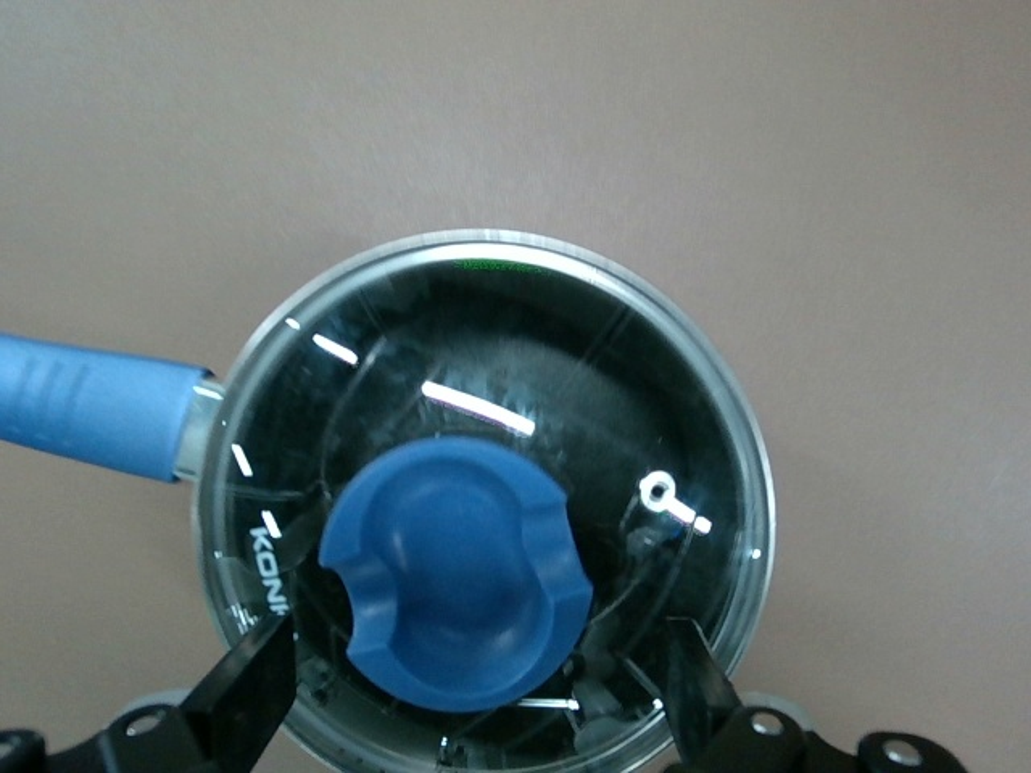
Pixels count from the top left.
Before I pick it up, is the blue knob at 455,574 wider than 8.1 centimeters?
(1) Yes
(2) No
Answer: 2
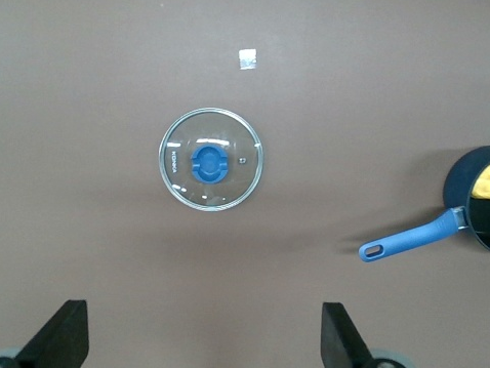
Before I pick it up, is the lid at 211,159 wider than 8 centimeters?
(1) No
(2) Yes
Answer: 2
